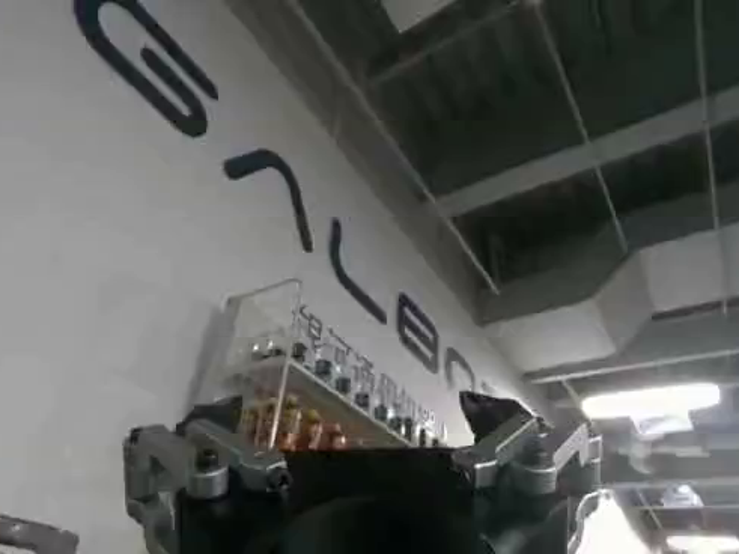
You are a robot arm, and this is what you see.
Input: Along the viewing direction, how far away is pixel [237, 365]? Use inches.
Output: 59.0in
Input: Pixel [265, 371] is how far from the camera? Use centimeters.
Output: 145.6cm
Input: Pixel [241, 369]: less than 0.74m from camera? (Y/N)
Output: N
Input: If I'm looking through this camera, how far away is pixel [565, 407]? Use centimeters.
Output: 480.6cm
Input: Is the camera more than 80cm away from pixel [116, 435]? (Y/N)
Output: Y
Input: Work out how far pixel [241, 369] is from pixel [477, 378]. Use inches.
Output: 103.7in
